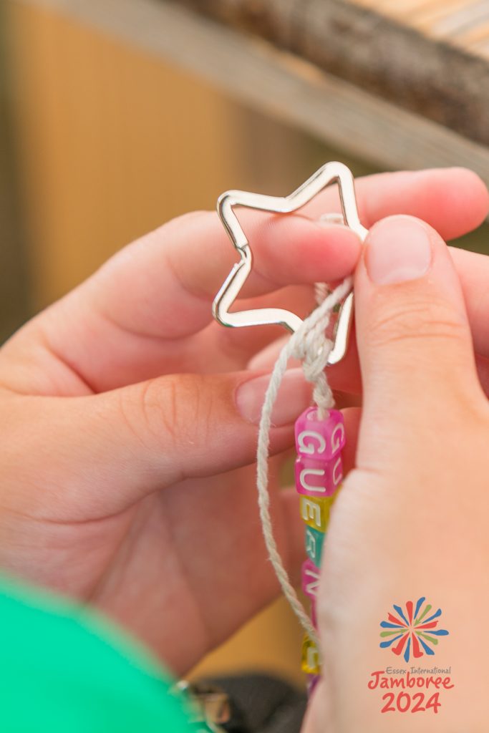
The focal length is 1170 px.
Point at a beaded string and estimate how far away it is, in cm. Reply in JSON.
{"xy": [324, 401], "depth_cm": 19.3}
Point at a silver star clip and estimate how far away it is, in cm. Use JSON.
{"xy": [246, 255], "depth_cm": 19.6}
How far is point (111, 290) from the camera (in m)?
0.236
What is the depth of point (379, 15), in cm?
22.8
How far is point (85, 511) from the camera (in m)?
0.219
